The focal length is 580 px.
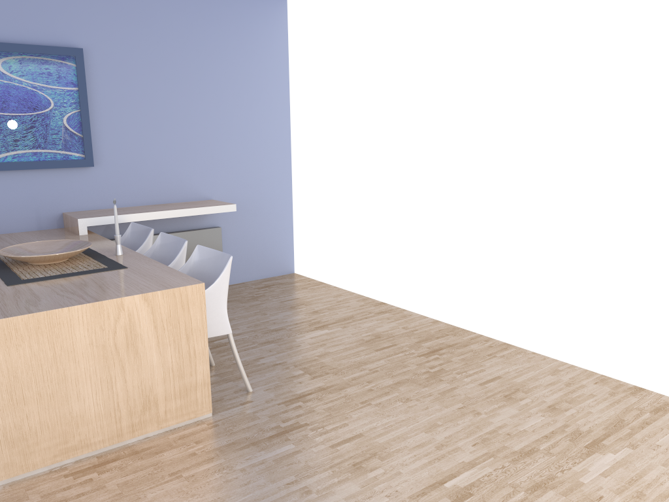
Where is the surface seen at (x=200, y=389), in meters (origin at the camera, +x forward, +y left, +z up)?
(2.96, 0.68, -0.71)

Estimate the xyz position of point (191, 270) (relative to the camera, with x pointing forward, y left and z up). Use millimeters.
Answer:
(3466, 854, -119)

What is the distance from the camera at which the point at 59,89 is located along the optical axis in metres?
4.39

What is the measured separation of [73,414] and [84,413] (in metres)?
0.05

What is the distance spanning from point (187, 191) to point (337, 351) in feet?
7.36

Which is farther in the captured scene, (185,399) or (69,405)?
(185,399)

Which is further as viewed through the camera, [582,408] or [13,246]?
[13,246]

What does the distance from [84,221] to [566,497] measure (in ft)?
11.8

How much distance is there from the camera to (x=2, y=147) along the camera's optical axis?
13.9 feet

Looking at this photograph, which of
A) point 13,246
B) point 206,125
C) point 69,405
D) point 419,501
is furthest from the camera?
point 206,125

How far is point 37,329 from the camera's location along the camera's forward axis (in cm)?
244

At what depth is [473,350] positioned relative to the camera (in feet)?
12.7

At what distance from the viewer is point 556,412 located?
3.01 meters

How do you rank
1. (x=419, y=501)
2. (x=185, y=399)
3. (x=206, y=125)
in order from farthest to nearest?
1. (x=206, y=125)
2. (x=185, y=399)
3. (x=419, y=501)

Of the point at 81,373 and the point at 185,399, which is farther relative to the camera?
the point at 185,399

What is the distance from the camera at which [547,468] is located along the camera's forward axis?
2.51 m

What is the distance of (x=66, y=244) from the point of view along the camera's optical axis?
3.60 meters

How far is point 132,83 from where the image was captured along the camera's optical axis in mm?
4781

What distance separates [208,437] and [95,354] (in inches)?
26.4

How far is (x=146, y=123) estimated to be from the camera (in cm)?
490

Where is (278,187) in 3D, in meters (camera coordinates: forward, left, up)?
(5.79, 0.56, 0.63)

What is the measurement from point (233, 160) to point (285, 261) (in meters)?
1.19

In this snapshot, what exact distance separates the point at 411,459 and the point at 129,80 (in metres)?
3.77
